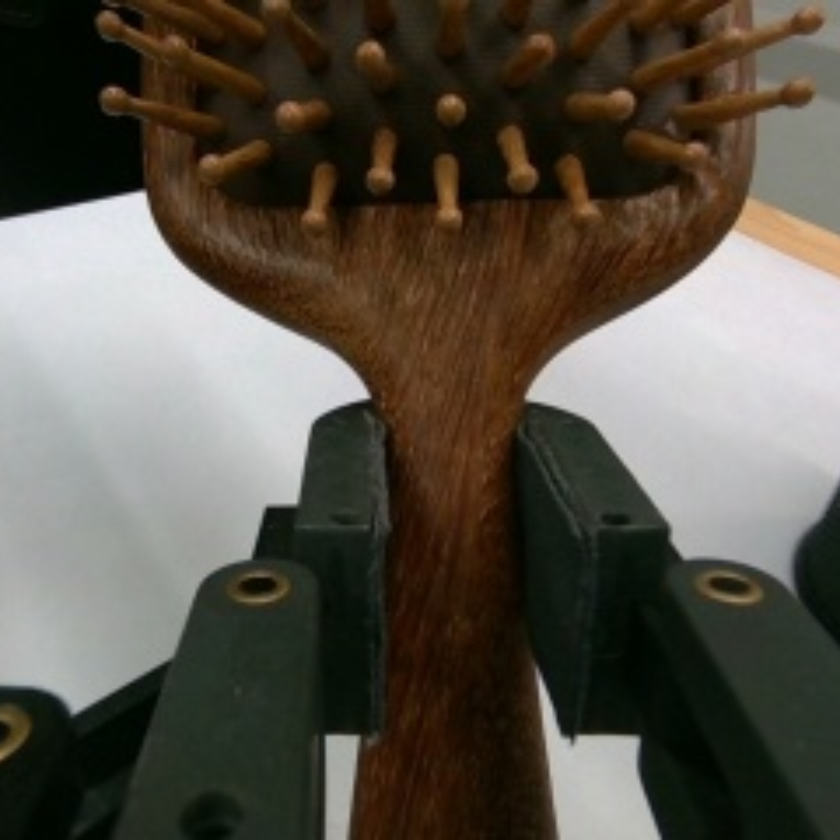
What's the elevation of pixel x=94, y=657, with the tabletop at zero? about 0.0 inches
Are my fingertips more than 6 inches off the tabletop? nope
